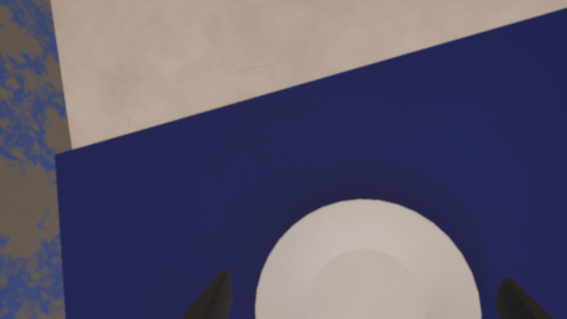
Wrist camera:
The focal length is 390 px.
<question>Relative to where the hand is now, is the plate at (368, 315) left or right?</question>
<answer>right</answer>
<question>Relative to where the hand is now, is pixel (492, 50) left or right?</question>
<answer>right</answer>
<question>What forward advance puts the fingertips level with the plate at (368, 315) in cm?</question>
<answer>10.3 centimeters</answer>
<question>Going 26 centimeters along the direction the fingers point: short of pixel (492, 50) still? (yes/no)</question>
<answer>no</answer>
